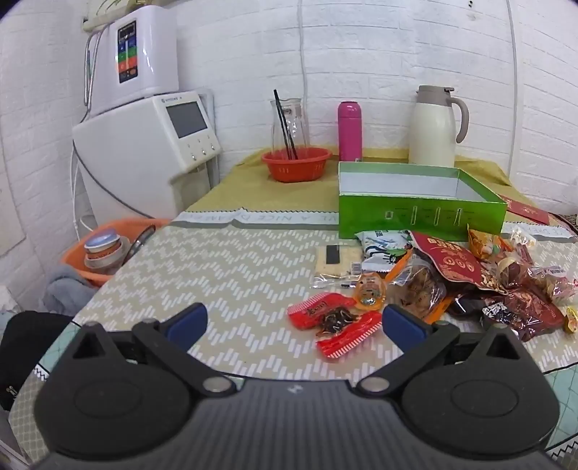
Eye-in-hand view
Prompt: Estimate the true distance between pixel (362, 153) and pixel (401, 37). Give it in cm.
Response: ~38.2 centimetres

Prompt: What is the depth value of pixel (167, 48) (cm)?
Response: ~54.8 centimetres

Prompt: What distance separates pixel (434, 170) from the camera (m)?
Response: ~0.520 metres

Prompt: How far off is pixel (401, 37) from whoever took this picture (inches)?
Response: ~21.8 inches

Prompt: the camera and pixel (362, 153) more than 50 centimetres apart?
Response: Yep

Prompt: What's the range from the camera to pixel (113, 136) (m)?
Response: ~0.586 metres

